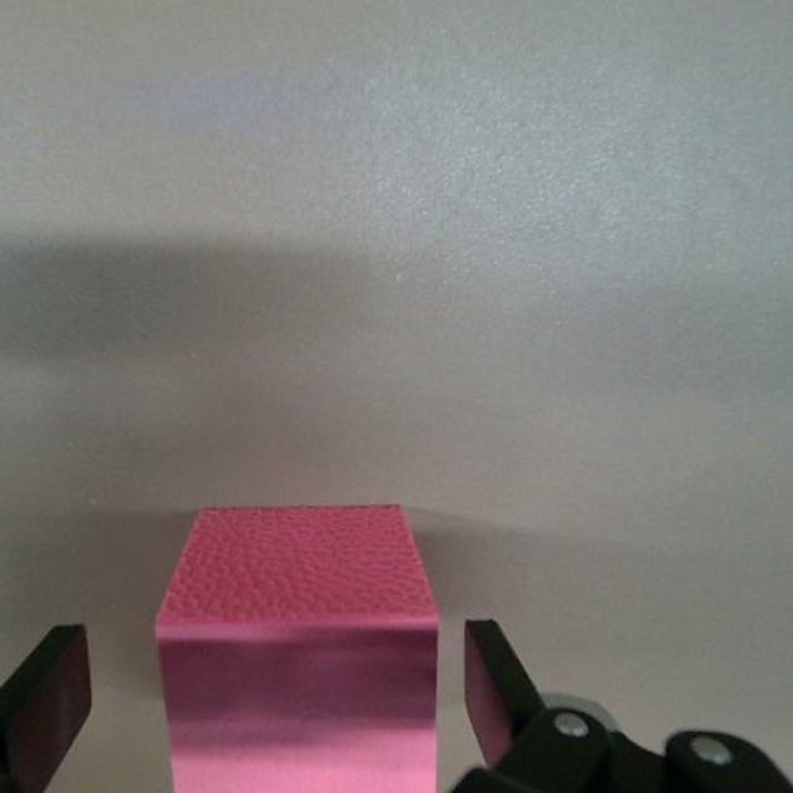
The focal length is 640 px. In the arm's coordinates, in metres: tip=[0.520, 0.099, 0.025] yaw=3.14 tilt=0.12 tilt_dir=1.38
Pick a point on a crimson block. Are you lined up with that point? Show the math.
Crimson block: at (296, 623)
Going straight down, the gripper lands at: (279, 631)
Error right in the image ≈ 0.006 m
Error up in the image ≈ 0.019 m
Image right, in the arm's axes = (cos(yaw), sin(yaw)) = (cos(3.14), sin(3.14)) = (-1.000, 0.002)
Image up, in the arm's axes = (-sin(yaw), cos(yaw)) = (-0.002, -1.000)
Move = error right · image right + error up · image up = 0.006 · (-1.000, 0.002) + 0.019 · (-0.002, -1.000) = (-0.006, -0.019) m
Target = tip + move = (0.520, 0.099) + (-0.006, -0.019) = (0.514, 0.080) m
Length of the move = √((-0.006)² + (-0.019)²) = 0.01992 m
Lined up (within 0.02 m)? 0.01992 < 0.02, so yes
